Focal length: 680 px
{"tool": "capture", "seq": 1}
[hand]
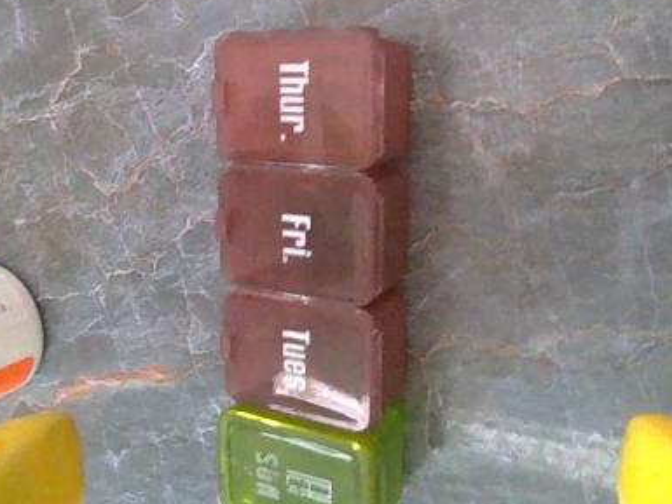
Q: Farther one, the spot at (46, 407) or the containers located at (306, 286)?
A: The spot at (46, 407).
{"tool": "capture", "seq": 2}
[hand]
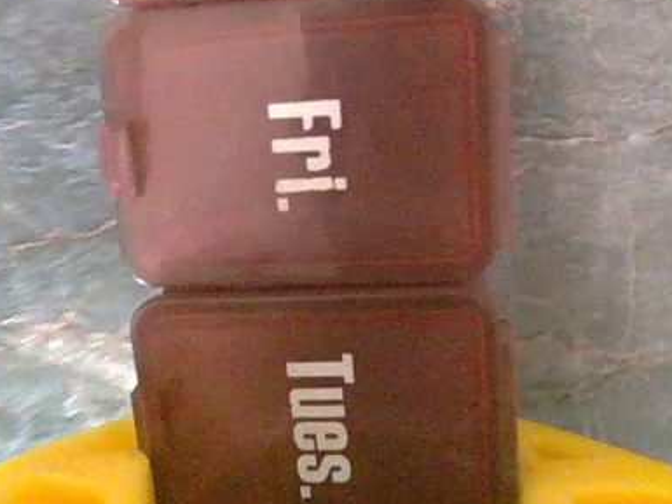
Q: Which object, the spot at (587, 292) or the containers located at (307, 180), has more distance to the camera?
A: The spot at (587, 292).
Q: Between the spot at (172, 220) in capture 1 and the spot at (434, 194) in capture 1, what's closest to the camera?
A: The spot at (434, 194) in capture 1.
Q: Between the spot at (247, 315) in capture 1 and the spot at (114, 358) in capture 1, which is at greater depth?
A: The spot at (114, 358) in capture 1.
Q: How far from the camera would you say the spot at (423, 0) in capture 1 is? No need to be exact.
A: Approx. 0.14 m.
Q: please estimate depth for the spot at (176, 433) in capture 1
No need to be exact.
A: Approx. 0.21 m.
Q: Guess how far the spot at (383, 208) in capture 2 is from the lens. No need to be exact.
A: Approx. 0.07 m.
